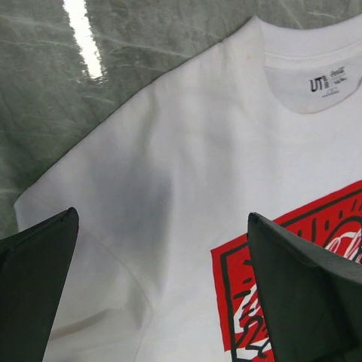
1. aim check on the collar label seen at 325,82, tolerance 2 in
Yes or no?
no
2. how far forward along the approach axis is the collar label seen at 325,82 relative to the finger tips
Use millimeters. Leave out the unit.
145
